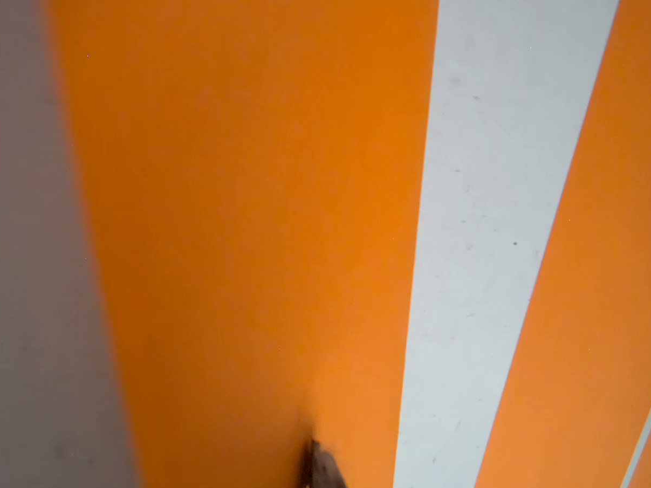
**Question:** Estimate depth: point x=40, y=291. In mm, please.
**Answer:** 62 mm.

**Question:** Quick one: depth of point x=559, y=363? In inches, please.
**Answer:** 7.3 in.

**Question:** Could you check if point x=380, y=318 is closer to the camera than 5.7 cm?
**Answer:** Nope.

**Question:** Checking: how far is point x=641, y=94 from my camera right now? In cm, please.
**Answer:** 16.6 cm.

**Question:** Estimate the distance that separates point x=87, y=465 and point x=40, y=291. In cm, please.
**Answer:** 4.0 cm.

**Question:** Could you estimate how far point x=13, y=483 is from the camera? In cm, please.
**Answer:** 6.6 cm.

